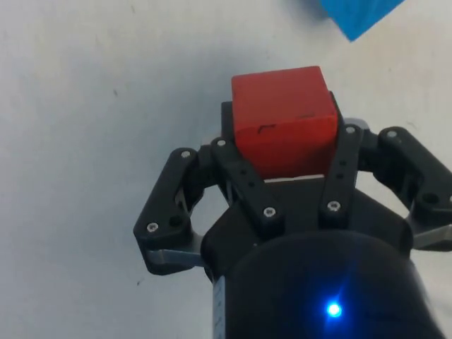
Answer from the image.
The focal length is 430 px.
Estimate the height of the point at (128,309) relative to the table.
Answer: 0.0 centimeters.
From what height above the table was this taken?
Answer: 32.1 centimeters.
